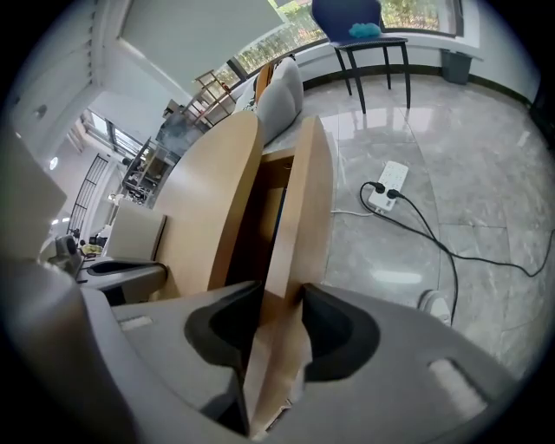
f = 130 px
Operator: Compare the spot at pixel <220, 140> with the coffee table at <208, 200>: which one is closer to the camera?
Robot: Comparing the spot at pixel <220, 140> with the coffee table at <208, 200>, the nearer to the camera is the coffee table at <208, 200>.
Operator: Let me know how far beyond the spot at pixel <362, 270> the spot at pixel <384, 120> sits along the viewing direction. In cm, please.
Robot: The camera's distance to the spot at pixel <384, 120> is greater than its distance to the spot at pixel <362, 270> by 14.3 centimeters.
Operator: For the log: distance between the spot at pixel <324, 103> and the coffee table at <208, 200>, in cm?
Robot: Between the spot at pixel <324, 103> and the coffee table at <208, 200>, the distance is 125.1 centimeters.
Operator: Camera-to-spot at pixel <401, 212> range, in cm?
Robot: Looking through the camera, the spot at pixel <401, 212> is about 37.6 centimeters away.
